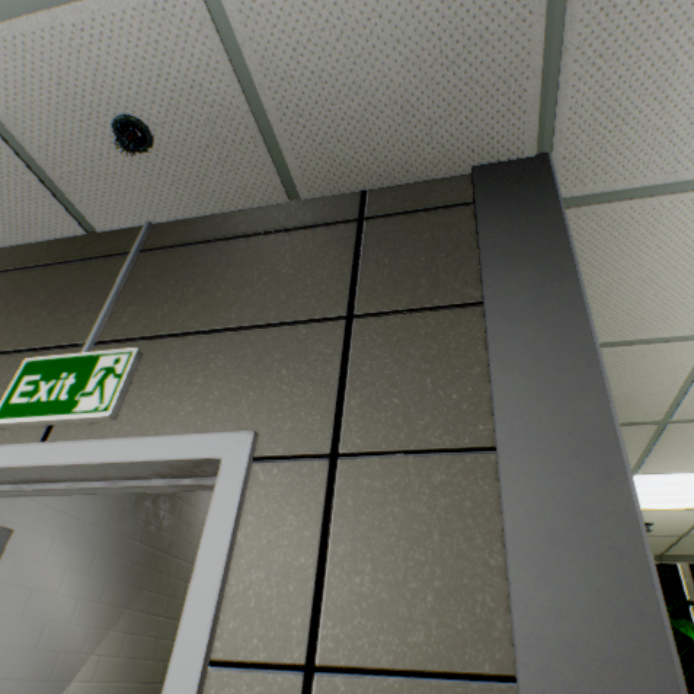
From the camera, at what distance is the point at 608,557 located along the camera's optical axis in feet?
2.94

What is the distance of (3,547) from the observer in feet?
6.76

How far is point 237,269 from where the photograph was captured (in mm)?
1873

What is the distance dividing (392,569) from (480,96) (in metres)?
1.53

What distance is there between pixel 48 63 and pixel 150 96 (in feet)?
1.05

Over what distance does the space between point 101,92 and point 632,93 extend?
183 centimetres

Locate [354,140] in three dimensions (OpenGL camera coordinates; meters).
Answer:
(0.04, 0.76, -1.81)

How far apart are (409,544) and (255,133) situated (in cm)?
156

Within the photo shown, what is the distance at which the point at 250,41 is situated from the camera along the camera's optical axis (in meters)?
1.60

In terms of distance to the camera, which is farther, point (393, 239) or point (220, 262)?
point (220, 262)

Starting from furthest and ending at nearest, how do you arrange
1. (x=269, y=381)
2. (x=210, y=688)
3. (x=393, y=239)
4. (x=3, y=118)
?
(x=3, y=118), (x=393, y=239), (x=269, y=381), (x=210, y=688)

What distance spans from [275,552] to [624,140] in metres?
1.81

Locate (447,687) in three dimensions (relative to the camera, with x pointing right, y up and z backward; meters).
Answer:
(0.20, -0.69, -0.86)

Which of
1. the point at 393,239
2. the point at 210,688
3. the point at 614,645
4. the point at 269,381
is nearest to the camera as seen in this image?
the point at 614,645

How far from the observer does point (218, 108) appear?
179cm

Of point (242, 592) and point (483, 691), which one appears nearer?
point (483, 691)

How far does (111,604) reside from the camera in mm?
3613

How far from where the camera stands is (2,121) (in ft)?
6.35

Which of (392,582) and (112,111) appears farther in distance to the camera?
(112,111)

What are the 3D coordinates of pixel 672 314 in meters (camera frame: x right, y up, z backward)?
(1.71, 0.16, -2.33)

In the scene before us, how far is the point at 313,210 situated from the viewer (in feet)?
6.51

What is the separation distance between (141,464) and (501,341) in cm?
110

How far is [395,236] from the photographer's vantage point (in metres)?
1.75
